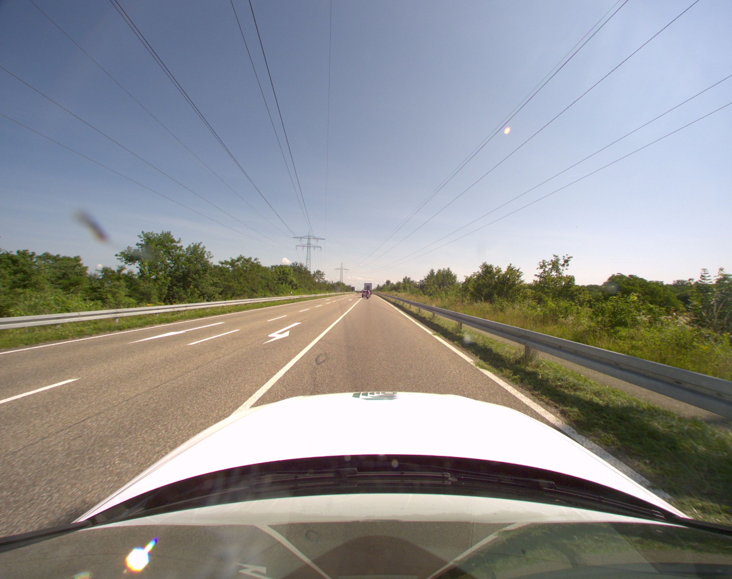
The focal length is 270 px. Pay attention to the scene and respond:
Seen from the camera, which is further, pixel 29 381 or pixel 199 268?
pixel 199 268

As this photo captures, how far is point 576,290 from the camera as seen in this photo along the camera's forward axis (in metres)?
15.6

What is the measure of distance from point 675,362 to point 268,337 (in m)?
10.2

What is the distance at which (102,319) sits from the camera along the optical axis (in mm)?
10421

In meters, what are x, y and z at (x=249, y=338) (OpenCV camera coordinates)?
(-3.87, 1.58, 8.73)

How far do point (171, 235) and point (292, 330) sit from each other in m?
25.2

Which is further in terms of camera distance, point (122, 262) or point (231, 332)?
point (122, 262)

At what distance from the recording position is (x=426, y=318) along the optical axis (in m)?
13.9

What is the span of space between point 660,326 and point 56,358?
1537cm

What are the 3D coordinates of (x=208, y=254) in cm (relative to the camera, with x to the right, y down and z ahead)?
(-1844, -378, 3100)

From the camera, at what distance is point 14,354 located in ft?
21.4

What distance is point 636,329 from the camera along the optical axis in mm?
7424

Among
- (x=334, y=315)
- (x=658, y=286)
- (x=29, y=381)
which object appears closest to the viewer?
(x=29, y=381)

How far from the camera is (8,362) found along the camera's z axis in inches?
231

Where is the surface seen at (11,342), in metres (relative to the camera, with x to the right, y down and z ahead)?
(-9.55, 1.44, 7.28)

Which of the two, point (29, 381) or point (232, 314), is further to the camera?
point (232, 314)

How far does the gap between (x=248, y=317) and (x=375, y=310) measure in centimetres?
914

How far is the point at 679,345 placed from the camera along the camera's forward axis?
618 centimetres

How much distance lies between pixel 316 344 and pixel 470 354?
3981 mm

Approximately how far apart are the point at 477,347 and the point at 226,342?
22.8 feet

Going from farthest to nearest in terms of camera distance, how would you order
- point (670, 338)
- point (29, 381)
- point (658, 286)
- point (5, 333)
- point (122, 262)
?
point (658, 286), point (122, 262), point (5, 333), point (670, 338), point (29, 381)

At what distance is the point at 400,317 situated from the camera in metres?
15.3

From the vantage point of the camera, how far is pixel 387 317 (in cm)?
1519
